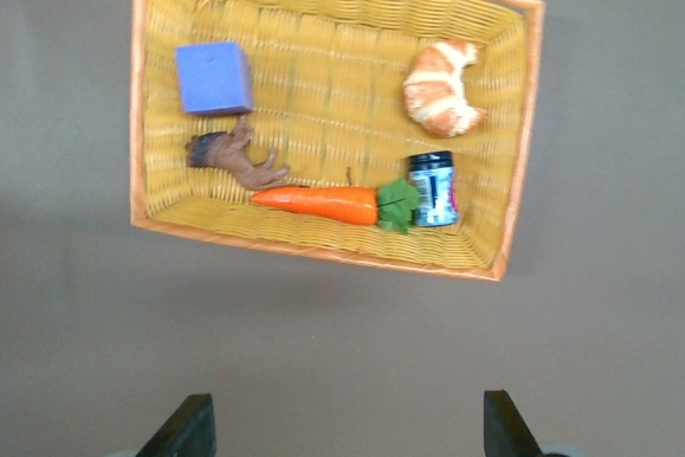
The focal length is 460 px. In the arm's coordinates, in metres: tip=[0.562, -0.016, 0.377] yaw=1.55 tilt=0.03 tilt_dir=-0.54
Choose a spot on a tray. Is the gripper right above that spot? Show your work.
Tray: pixel (320, 251)
Spot straight below the gripper: (372, 241)
Error right in the picture ≈ -0.055 m
Error up in the picture ≈ -0.006 m
Picture right, in the arm's axes = (cos(yaw), sin(yaw)) = (cos(1.55), sin(1.55)) = (0.021, 1.000)
Picture up, in the arm's axes = (-sin(yaw), cos(yaw)) = (-1.000, 0.021)
Move = error right × picture right + error up × picture up = -0.055 × (0.021, 1.000) + (-0.006) × (-1.000, 0.021) = (0.005, -0.055) m
Goal = tip + move = (0.562, -0.016) + (0.005, -0.055) = (0.567, -0.071) m
Length of the move = √(0.005² + (-0.055)²) = 0.055 m
Lined up (within 0.02 m)? 0.055 ≥ 0.02, so no
